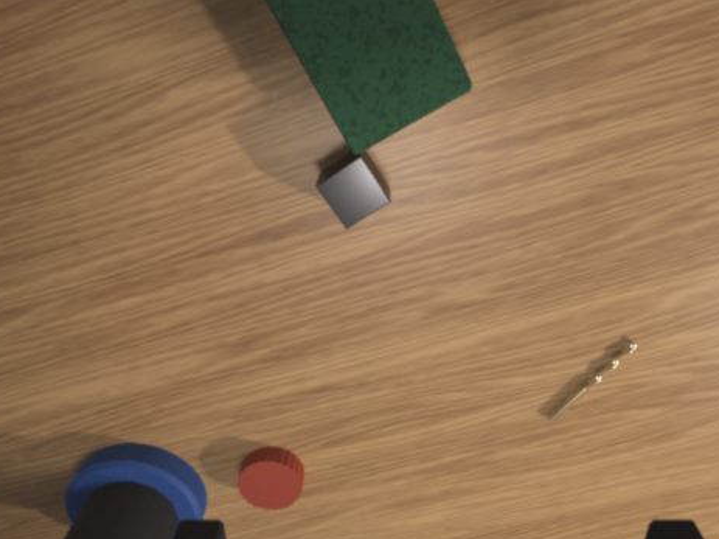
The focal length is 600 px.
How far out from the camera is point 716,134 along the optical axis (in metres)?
0.31

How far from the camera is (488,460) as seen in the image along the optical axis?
0.40 m

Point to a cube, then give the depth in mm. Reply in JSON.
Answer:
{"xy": [353, 188], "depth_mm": 296}

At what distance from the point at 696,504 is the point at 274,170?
36.8cm

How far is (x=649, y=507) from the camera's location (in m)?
0.41

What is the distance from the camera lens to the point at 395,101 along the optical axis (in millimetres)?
277

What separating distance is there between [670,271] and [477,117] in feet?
0.47

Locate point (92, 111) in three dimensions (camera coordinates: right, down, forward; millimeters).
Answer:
(-133, -79, 311)

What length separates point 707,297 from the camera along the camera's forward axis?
1.128 feet

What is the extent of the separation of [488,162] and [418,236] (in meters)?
0.05

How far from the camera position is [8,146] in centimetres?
31.9

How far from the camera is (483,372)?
367 millimetres

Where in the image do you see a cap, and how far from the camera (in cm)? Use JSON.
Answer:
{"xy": [270, 477], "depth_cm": 38.6}

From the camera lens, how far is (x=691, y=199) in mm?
321

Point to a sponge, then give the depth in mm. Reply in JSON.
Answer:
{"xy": [361, 28], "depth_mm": 265}

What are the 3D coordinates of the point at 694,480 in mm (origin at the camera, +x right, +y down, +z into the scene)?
(232, 146, 399)
